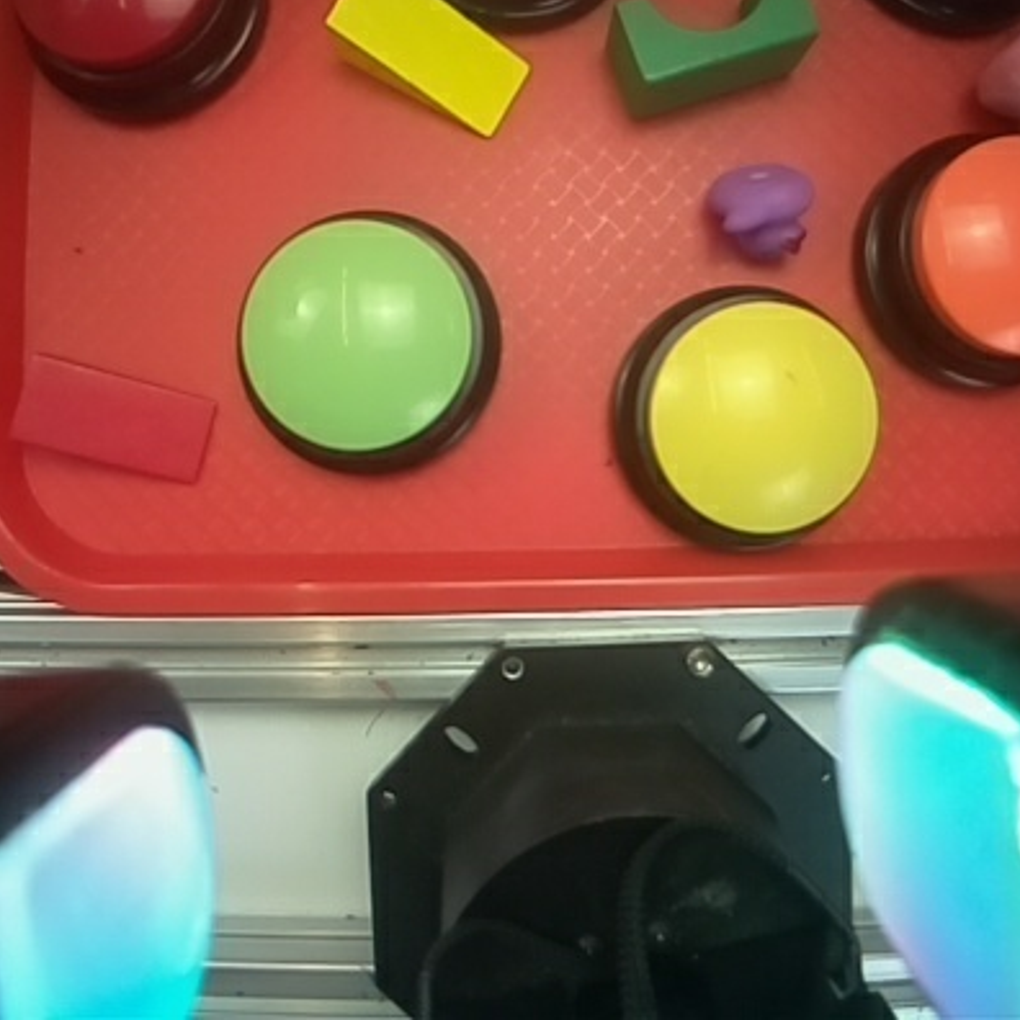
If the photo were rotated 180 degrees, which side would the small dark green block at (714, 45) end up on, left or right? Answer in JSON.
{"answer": "left"}

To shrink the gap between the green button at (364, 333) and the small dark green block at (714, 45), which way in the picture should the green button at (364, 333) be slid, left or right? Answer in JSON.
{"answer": "right"}

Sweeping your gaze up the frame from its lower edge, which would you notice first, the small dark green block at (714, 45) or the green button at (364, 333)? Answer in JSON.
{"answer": "the green button"}

